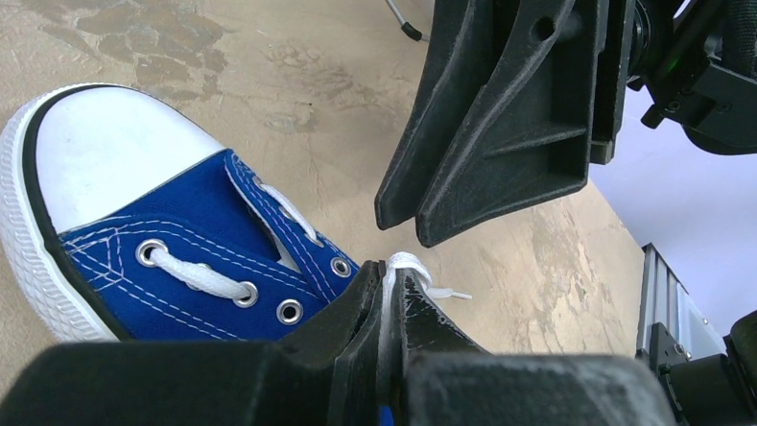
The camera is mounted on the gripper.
> For this frame, decide whether the end effector is aligned with the shoe to within 0.03 m. Return a boolean.
false
> What is the lateral distance, with direction, from the gripper tips to the white toe cap in meters?
left by 0.098 m
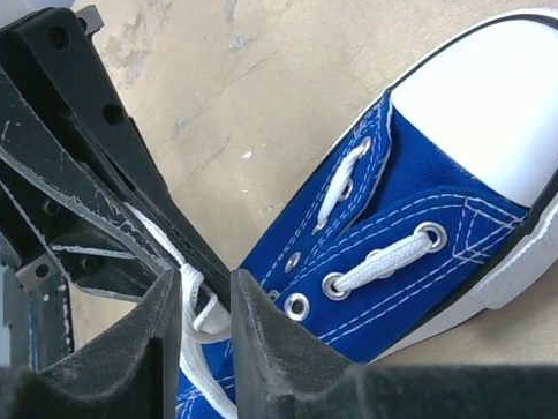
> What is the lateral distance, with direction, from the gripper tips to the shoe @ (444, 203) in meters?
right by 0.072 m
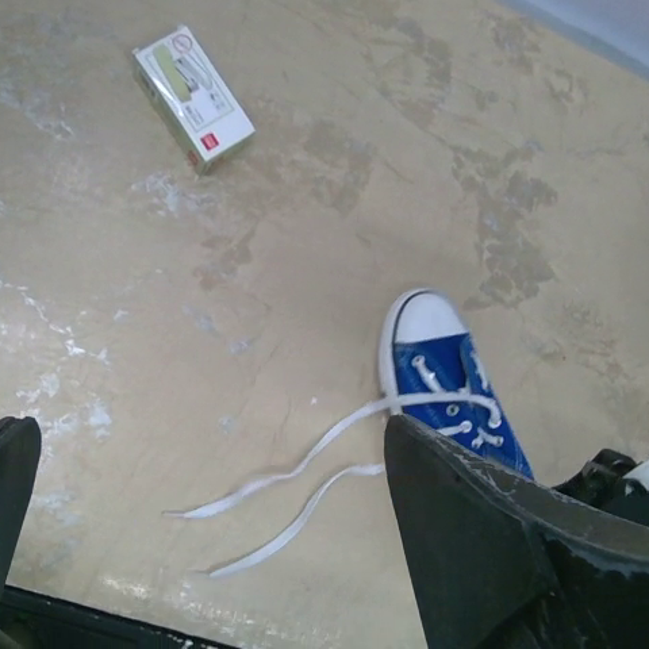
> What is the lateral distance, with direction, from the gripper tips to the blue sneaker @ (427, 357) in meters?
right by 0.175 m
